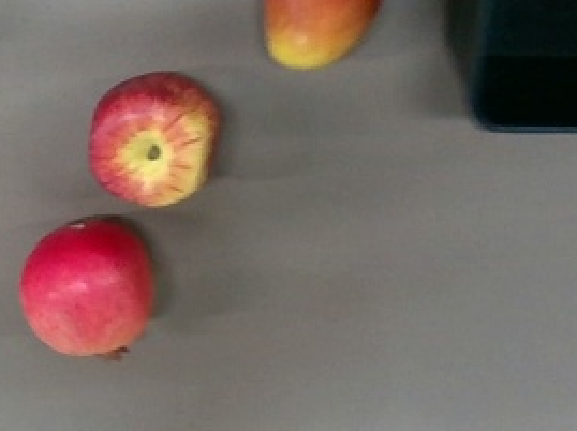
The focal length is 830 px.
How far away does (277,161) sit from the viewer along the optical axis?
0.487 m

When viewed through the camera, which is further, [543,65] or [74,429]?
[74,429]

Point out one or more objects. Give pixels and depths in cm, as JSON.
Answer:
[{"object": "fruits", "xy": [89, 290], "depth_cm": 45.6}]

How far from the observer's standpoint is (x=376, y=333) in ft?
1.774

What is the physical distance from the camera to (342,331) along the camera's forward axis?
53.9 cm

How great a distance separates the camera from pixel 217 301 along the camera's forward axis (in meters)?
0.526

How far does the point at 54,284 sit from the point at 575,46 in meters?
0.316

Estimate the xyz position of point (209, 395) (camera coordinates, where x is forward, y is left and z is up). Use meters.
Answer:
(0.557, 0.054, -0.121)

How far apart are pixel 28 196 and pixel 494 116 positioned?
0.273m

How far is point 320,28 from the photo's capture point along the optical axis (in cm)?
40.7

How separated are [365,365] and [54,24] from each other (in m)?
0.290

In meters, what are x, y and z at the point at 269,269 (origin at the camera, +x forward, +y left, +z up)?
(0.518, 0.013, -0.033)

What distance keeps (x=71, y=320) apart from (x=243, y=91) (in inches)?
6.34

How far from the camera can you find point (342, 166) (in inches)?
19.31

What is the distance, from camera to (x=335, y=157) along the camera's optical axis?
488 millimetres

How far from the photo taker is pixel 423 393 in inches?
22.14

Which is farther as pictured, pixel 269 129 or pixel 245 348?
pixel 245 348

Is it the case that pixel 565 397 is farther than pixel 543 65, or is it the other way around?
pixel 565 397
